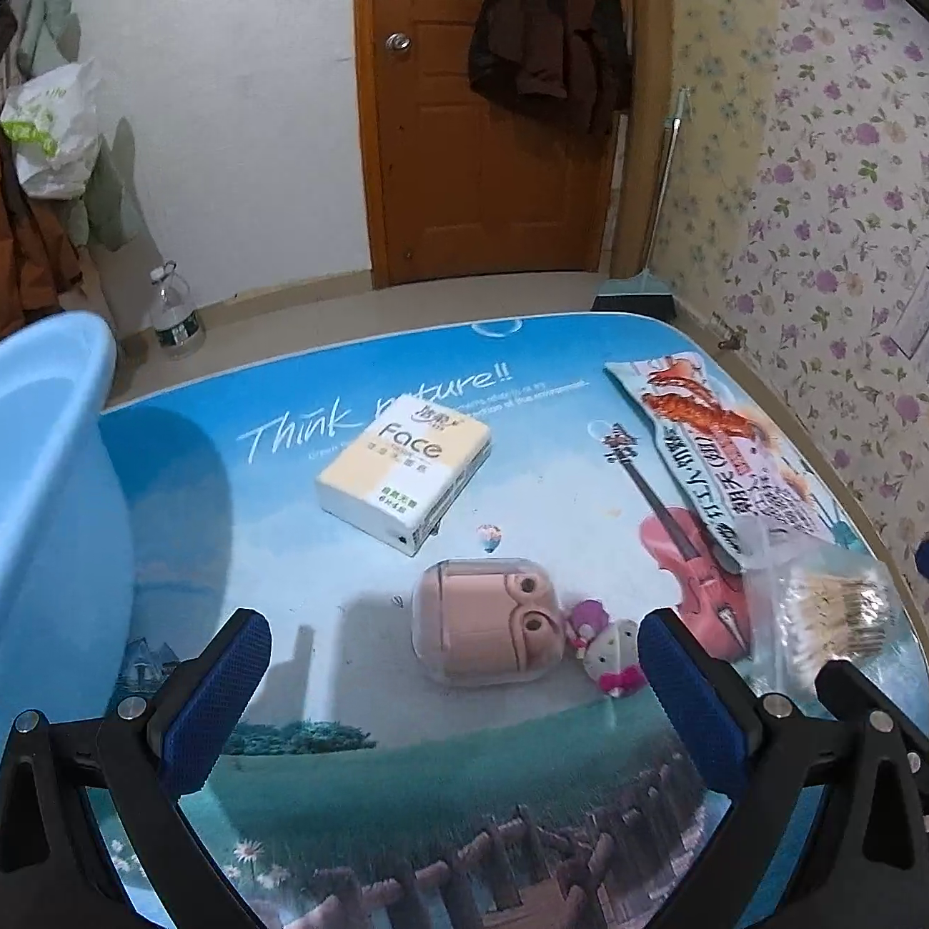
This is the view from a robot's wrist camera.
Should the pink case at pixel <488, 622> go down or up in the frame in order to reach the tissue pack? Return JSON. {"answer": "up"}
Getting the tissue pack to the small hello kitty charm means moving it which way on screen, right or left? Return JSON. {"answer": "right"}
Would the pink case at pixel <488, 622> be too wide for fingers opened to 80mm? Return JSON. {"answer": false}
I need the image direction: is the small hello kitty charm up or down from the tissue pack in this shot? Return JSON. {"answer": "down"}
